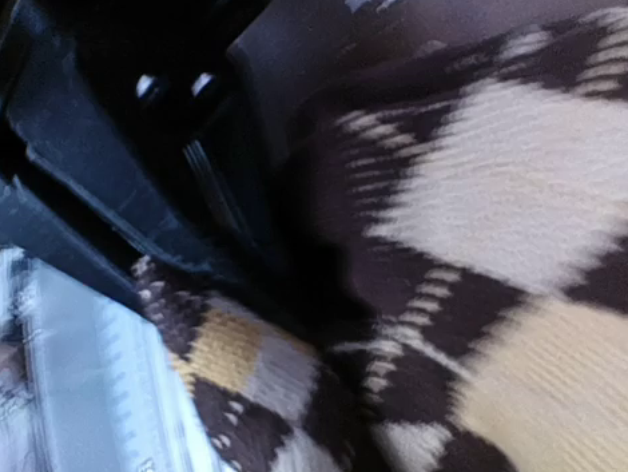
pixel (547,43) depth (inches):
2.8
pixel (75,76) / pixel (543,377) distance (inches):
3.6
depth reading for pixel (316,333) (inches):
3.9
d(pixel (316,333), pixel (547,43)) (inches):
3.0
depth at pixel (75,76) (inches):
2.7
